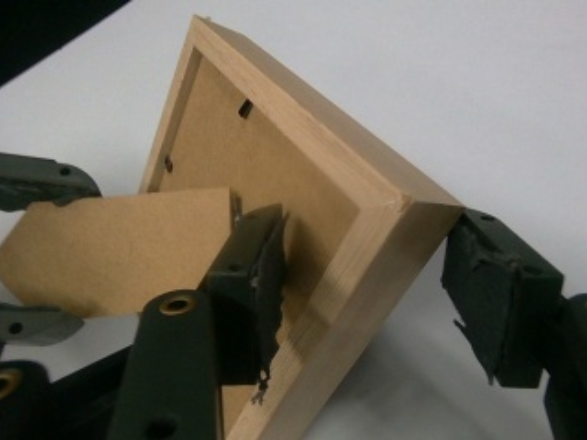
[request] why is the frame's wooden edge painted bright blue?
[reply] It isn't blue, the frame's edge is a light natural wood color.
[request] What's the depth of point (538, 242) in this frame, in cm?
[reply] 15.7
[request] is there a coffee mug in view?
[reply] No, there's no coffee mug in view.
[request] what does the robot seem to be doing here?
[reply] It seems to be gripping or handling a wooden picture frame seen from the back.
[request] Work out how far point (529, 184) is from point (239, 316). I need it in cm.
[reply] 15.8
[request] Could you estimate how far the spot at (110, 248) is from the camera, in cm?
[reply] 13.5
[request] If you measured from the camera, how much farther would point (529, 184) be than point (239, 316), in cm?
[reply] 10.2
